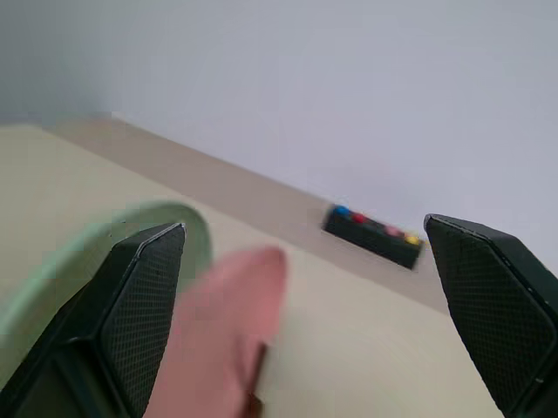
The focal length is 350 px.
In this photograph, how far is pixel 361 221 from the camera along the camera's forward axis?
59.3 cm

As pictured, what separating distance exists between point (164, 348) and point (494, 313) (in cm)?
7.4

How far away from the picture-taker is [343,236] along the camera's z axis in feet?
1.961

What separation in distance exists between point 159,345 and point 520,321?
0.075m

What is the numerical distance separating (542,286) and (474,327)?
2.1 centimetres

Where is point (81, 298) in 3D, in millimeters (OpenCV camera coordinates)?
(-35, 16, 61)

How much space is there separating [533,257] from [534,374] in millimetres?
22

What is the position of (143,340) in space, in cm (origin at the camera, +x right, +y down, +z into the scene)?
(-2.7, 2.7, 7.0)

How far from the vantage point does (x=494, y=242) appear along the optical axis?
0.071 m

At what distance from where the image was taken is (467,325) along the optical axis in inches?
3.16

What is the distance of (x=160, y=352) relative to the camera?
0.080 m

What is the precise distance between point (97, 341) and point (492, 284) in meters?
0.075

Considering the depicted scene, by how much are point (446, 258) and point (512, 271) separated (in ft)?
0.079

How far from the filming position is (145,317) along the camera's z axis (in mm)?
71

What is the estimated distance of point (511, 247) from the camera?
0.230ft

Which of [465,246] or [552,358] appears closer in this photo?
[552,358]

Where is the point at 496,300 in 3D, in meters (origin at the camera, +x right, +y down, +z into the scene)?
(0.045, 0.019, 0.069)

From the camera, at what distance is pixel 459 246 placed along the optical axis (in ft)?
0.270

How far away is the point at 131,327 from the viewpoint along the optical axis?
65 mm

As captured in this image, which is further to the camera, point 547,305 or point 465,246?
point 465,246
